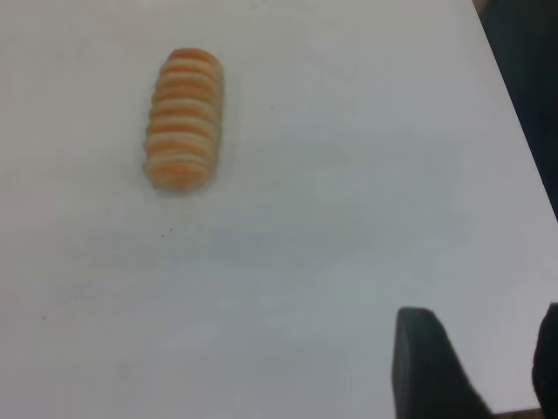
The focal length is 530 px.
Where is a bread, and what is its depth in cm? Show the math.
Pixel: (183, 120)
Opposite edges: (149, 115), (222, 125)
Apparent size = √((222 − 149)² + (125 − 115)²) = 74 px
True size ≈ 6.5 cm
Depth = focal length × true size / apparent size = 530 × 6.5 / 74 = 46.6 cm
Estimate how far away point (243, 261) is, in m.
0.447
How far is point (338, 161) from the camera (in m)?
0.494
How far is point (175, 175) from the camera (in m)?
0.449
